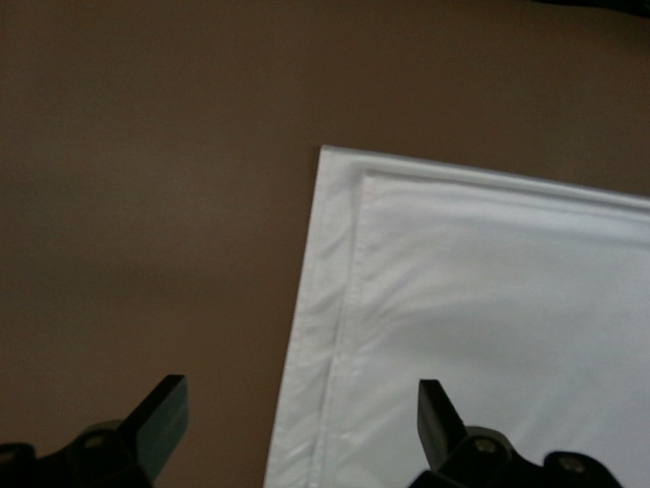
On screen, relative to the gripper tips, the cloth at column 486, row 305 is higher.
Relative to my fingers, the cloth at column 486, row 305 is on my right.
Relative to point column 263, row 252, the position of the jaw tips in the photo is lower.
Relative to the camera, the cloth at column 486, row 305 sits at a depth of 36.3 centimeters.
